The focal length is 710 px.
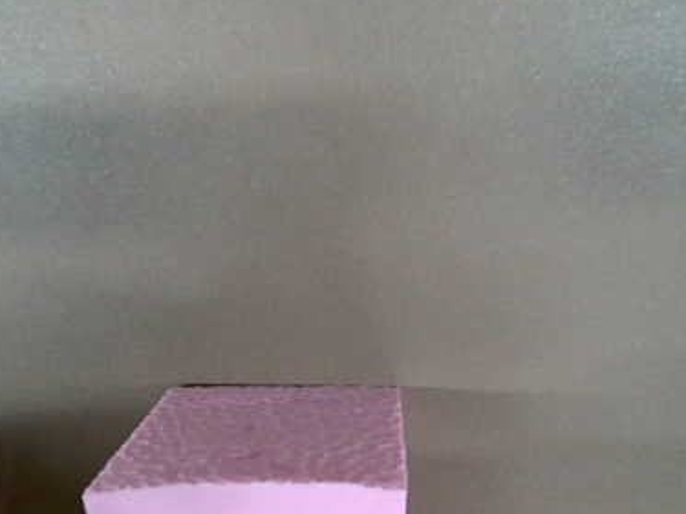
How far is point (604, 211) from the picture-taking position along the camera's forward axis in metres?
0.164

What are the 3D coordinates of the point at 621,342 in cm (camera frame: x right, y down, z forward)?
(6.6, 2.1, 17.0)

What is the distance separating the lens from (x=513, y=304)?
17.1 centimetres

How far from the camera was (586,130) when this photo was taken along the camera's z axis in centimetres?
16.1

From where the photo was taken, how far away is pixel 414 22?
0.160 meters

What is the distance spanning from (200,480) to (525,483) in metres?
0.097

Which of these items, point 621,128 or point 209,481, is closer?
point 209,481

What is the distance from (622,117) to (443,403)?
0.078 metres

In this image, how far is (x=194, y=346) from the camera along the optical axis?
0.181 meters

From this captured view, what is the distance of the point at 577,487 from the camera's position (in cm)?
17.9

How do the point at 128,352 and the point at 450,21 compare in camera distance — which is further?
the point at 128,352

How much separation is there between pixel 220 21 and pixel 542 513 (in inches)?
5.73

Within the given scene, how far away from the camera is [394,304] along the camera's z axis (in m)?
0.174

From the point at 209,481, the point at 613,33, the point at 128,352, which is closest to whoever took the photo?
the point at 209,481

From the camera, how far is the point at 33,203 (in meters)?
0.178

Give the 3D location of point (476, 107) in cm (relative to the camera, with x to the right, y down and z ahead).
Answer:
(2.9, -3.3, 16.3)

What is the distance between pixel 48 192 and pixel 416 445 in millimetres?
114

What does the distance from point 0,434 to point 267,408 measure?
89 mm

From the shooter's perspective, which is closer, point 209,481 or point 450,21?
point 209,481

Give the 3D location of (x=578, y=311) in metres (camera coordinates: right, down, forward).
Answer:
(0.056, 0.013, 0.170)

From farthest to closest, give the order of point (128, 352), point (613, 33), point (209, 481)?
point (128, 352) > point (613, 33) > point (209, 481)

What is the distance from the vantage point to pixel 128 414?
0.188m
